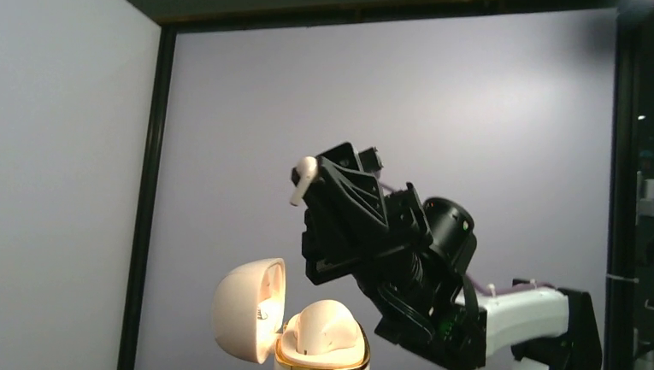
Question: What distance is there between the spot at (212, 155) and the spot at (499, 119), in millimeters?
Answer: ~644 mm

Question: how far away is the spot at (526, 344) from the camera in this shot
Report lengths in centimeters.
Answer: ~49.8 cm

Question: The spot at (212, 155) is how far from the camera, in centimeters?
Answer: ~89.9 cm

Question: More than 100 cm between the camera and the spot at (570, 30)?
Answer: No

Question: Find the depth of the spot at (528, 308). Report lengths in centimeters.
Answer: ~42.9 cm

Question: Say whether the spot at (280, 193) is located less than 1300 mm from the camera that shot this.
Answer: Yes

